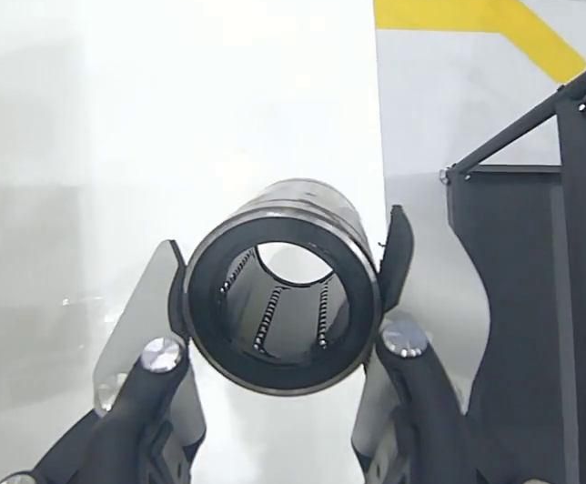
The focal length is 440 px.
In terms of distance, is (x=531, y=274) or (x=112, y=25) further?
(x=531, y=274)

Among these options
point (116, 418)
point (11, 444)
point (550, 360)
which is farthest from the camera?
point (550, 360)

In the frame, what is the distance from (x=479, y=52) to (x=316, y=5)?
818 millimetres

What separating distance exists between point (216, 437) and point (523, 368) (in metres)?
0.76

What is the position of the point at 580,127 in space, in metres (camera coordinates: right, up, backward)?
(0.354, 0.142, -0.525)

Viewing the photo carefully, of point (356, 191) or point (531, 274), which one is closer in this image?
point (356, 191)

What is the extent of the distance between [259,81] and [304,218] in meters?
0.22

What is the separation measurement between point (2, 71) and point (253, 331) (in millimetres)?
283

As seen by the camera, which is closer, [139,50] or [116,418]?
[116,418]

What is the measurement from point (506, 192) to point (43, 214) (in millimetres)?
839

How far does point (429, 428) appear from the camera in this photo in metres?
0.07

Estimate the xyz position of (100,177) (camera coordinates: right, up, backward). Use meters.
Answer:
(-0.127, 0.042, -0.283)

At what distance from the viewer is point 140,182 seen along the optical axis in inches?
11.22

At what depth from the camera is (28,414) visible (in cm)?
27.0

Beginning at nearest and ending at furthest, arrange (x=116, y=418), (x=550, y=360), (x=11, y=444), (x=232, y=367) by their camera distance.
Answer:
(x=116, y=418) < (x=232, y=367) < (x=11, y=444) < (x=550, y=360)

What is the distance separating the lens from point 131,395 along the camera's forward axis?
83mm

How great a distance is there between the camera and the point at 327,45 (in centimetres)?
30.1

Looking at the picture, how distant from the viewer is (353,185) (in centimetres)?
29.5

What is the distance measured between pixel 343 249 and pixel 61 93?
0.879 feet

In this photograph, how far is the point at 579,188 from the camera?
51.8 centimetres

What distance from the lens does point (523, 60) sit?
968 millimetres

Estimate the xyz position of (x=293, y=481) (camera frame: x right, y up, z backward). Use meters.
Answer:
(-0.001, -0.156, -0.278)

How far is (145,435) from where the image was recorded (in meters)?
0.08
